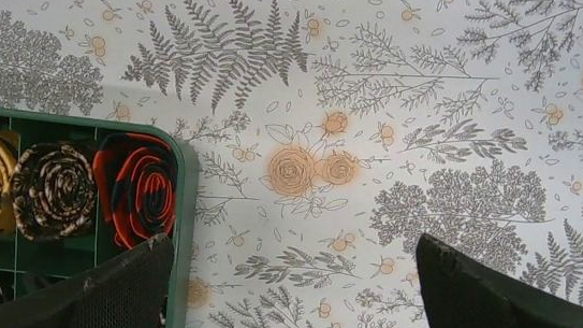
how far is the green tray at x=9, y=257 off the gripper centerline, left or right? About 22.6 cm left.
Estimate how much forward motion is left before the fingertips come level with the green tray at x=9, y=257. 8.8 cm ahead.
